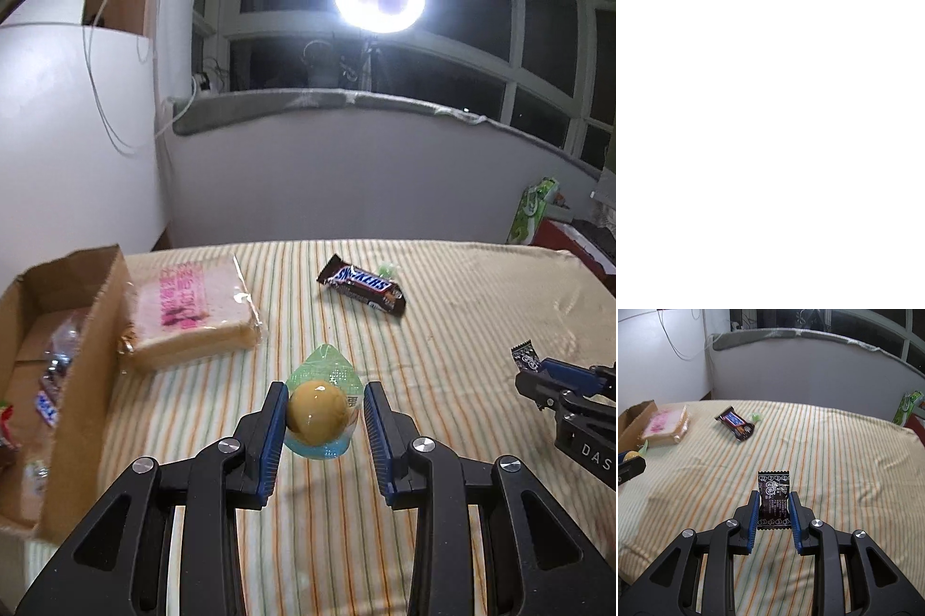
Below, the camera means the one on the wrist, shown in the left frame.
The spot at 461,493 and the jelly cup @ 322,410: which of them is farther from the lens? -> jelly cup @ 322,410
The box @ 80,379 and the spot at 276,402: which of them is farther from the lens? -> box @ 80,379
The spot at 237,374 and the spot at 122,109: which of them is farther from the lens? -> spot at 122,109
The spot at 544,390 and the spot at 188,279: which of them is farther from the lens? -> spot at 188,279
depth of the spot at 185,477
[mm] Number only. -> 66
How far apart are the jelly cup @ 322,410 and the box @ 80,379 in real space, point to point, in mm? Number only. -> 152
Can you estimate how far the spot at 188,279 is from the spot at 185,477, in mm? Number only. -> 190
